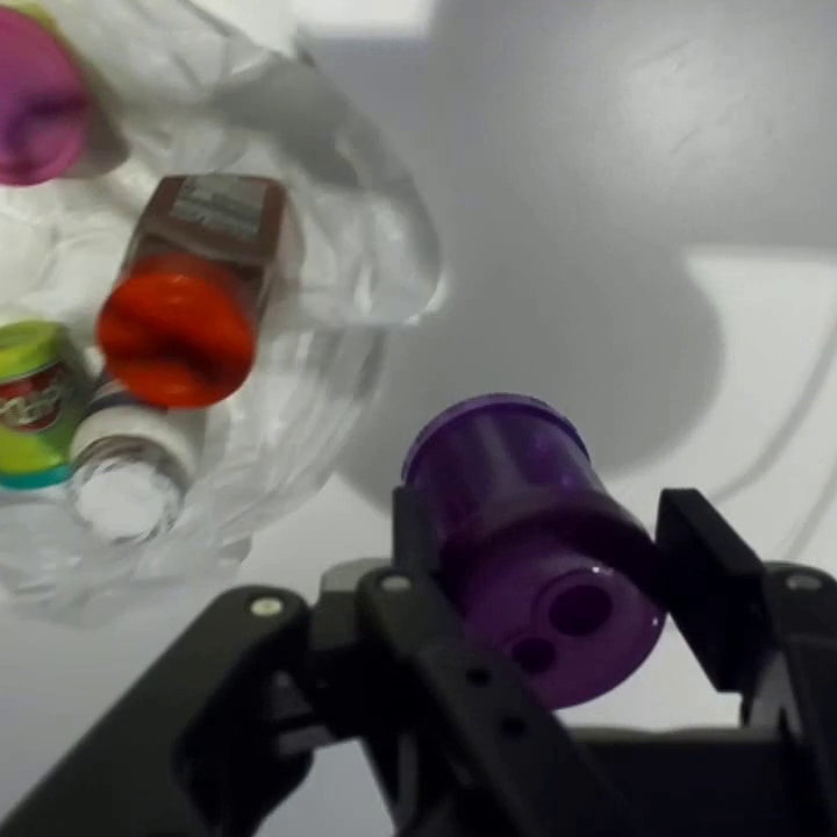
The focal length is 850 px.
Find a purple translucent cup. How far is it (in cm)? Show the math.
Position in the image: (502, 466)
Opposite edges: (441, 414), (626, 679)
Apparent size = sqrt((626 - 441)^2 + (679 - 414)^2) = 323 px
True size ≈ 6.7 cm
Depth = focal length * true size / apparent size = 850 * 6.7 / 323 = 17.6 cm
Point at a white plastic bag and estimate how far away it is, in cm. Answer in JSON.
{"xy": [299, 117], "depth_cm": 26.8}
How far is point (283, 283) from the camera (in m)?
0.327
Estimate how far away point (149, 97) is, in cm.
26.9
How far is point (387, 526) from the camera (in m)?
0.429
